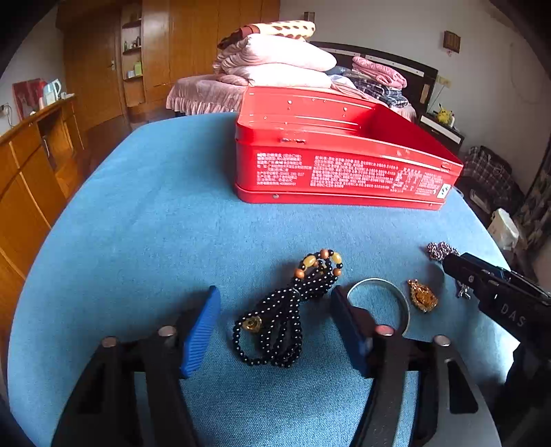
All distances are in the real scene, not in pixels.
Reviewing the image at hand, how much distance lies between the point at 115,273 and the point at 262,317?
114 millimetres

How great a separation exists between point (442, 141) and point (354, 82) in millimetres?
996

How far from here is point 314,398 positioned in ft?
0.273

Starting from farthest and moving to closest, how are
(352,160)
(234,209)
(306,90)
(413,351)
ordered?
(306,90)
(234,209)
(352,160)
(413,351)

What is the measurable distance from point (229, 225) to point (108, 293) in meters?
0.108

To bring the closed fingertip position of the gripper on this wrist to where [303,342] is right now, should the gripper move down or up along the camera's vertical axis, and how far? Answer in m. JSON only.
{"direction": "down", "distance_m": 0.025}

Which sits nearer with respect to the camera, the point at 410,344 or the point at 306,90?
the point at 410,344

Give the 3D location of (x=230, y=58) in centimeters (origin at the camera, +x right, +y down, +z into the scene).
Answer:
(-25.8, -100.8, 87.5)

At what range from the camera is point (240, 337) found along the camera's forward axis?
10.5cm

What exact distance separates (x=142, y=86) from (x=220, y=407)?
3617 mm

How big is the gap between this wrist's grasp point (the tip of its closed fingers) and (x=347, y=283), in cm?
4.8

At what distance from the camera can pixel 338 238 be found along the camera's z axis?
6.27 inches

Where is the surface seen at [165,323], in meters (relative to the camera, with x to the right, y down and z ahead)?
(-0.065, 0.053, 0.105)

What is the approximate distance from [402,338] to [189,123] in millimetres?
404

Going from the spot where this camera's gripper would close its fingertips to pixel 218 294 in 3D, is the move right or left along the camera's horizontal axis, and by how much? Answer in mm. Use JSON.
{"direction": "left", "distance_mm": 32}

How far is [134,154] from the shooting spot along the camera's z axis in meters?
0.244

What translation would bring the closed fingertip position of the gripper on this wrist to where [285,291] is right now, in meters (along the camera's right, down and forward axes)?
(0.006, -0.004, -0.020)

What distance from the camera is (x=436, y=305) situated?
12.0 centimetres

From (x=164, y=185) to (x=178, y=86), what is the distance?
203.8 cm

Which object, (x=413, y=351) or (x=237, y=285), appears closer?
(x=413, y=351)

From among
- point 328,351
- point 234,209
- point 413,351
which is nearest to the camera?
point 413,351

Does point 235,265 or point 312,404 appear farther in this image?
point 235,265

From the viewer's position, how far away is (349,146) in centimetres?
14.4

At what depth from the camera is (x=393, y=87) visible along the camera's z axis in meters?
1.199

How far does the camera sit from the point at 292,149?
0.144 meters

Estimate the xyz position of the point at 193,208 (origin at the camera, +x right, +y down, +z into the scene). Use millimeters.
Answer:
(-70, -22, 172)

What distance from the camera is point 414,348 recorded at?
0.063 metres
